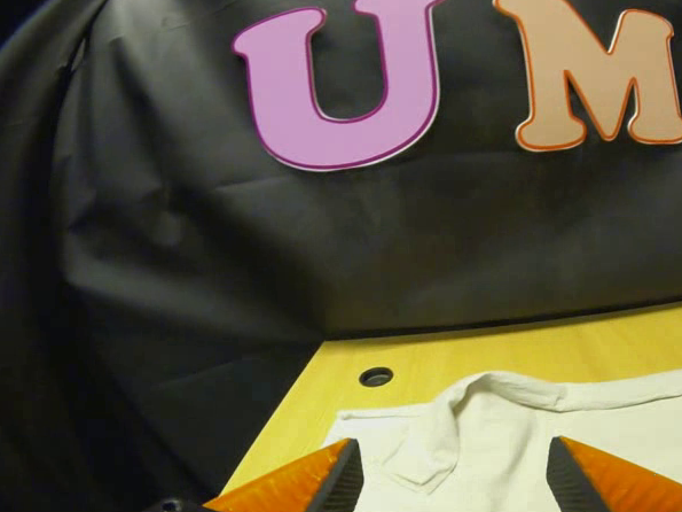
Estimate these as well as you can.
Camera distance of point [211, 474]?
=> It's 0.632 m away.
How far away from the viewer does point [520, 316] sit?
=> Roughly 0.539 m from the viewpoint.
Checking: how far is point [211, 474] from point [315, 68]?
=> It's about 0.859 m.
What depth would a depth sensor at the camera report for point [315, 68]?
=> Approximately 0.449 m.
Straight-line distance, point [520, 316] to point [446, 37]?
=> Close to 0.506 m.
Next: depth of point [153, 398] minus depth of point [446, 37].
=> Around 0.249 m deeper.
